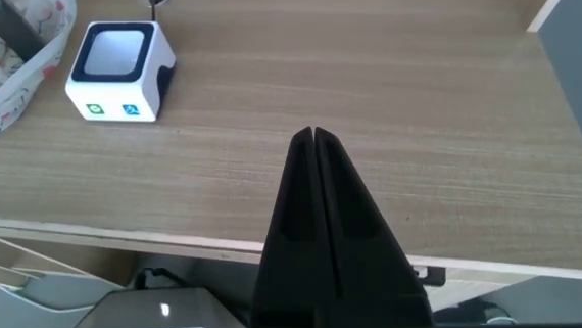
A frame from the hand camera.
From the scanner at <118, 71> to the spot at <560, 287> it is 52 inches.
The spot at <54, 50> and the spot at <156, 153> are 9 inches apart.
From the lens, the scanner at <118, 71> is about 15 inches away.
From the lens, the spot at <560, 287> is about 41 inches away.
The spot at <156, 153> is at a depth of 16 inches.
